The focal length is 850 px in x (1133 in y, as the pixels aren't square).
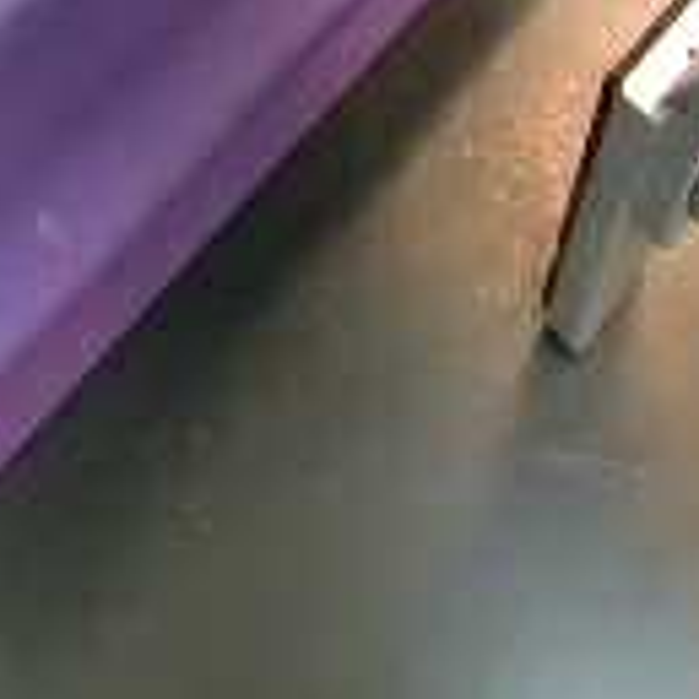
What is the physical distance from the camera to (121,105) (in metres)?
0.116

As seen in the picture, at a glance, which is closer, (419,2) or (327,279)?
(327,279)

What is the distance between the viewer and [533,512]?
0.121m

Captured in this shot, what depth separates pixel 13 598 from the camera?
0.118 metres

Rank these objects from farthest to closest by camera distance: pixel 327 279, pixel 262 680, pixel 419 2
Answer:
pixel 419 2 → pixel 327 279 → pixel 262 680

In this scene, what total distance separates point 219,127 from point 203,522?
0.042 m

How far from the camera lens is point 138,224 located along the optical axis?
11.1 cm

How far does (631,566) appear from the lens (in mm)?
118

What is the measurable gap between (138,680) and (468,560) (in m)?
0.046

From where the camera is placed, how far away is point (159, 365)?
131 mm

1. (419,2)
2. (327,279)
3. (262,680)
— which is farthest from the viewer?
(419,2)

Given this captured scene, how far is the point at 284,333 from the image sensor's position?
0.133 meters

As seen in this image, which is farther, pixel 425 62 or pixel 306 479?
pixel 425 62

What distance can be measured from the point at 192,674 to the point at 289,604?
14 millimetres

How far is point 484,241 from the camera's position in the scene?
139 millimetres

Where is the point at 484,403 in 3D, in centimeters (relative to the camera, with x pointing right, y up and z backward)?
(2.0, -0.6, -12.8)

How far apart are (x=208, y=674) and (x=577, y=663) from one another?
4.8 centimetres

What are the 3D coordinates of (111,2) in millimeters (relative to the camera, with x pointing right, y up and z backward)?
(-33, 36, -113)

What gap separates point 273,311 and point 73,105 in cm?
3.9

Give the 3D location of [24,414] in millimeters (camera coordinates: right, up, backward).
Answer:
(-48, -7, -124)

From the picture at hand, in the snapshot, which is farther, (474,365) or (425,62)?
(425,62)

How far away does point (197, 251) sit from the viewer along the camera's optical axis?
0.139m
